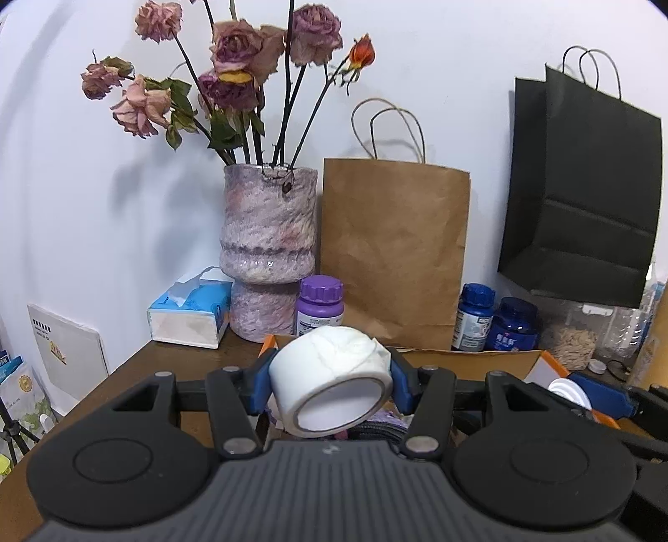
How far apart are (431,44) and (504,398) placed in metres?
0.508

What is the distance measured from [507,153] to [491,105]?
8.1 cm

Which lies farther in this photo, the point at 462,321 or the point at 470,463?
the point at 462,321

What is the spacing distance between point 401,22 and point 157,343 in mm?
613

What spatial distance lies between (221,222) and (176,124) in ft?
0.699

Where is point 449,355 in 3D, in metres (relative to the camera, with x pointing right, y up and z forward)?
(0.127, -0.083, 0.314)

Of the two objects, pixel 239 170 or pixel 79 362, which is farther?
pixel 79 362

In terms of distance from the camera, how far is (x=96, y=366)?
653mm

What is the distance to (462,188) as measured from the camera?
0.378 m

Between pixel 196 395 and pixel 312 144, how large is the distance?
1.403ft

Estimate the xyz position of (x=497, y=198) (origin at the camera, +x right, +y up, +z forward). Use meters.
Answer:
(0.260, 0.126, 0.432)

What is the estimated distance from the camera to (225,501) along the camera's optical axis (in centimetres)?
4.1

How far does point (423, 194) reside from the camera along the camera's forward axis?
0.379 metres

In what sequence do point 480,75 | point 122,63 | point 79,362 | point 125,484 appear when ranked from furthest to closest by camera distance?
point 79,362 > point 480,75 > point 122,63 > point 125,484

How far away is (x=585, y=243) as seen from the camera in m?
0.323

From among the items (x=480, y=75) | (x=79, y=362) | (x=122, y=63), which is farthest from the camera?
(x=79, y=362)

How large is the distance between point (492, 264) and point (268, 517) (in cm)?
50.9

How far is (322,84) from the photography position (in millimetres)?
412

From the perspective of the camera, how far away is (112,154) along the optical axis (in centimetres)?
48.5

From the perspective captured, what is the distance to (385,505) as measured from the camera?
0.138 ft

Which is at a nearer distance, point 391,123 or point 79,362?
point 391,123

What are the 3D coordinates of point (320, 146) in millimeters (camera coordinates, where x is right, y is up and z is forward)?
(-17, 199, 443)

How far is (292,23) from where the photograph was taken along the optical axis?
22.8 centimetres
